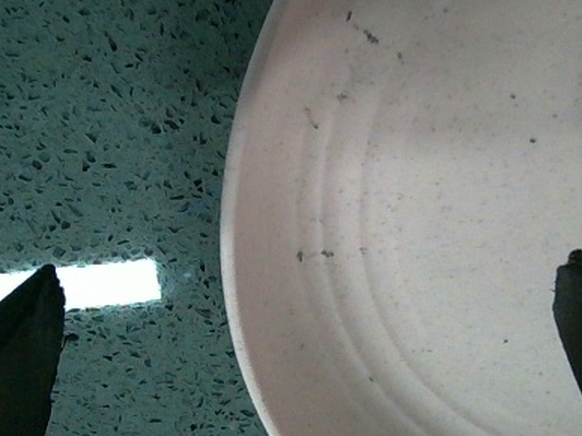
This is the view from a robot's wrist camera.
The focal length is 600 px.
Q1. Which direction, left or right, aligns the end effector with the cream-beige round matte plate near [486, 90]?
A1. It's right for the cream-beige round matte plate near [486, 90].

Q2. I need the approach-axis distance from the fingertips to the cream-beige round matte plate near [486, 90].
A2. The cream-beige round matte plate near [486, 90] is 43 millimeters ahead.

